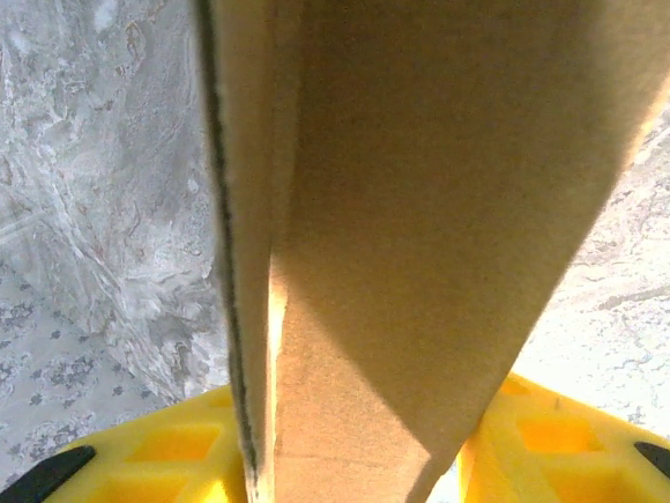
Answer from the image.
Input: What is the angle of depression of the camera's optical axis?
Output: 43 degrees
